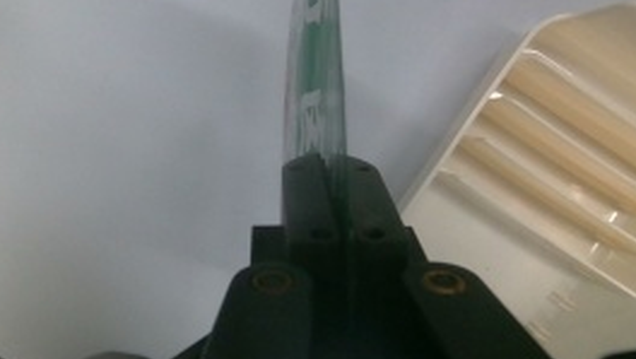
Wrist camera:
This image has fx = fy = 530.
the spot at (446, 201) depth value:
0.351 m
distance camera to the spot at (222, 261):
0.357 m
d(the spot at (227, 42), the spot at (446, 201)):
0.176 m
camera-to-spot at (85, 324) distance:
0.363 m
lens-to-spot at (552, 167) distance:
0.338 m
lens-to-spot at (42, 30) distance:
0.325 m
spatial distance the spot at (42, 30) to the spot at (251, 6):
0.138 m
